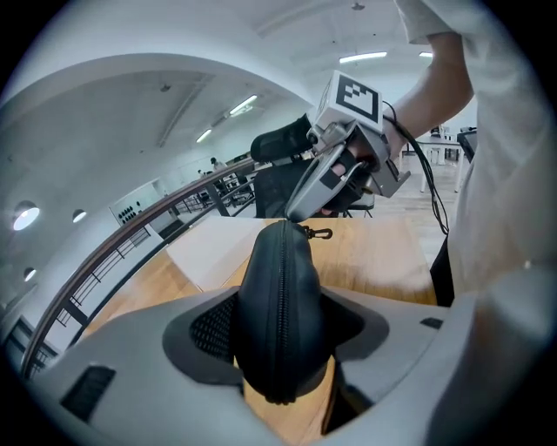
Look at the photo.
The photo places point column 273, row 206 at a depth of 0.724 metres.
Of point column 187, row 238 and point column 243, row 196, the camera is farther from point column 243, row 196.
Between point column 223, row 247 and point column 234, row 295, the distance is 0.239 metres.
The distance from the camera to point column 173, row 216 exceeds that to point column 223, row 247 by 4.436 metres.
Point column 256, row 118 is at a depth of 3.865 metres.
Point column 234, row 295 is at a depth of 0.095 metres.
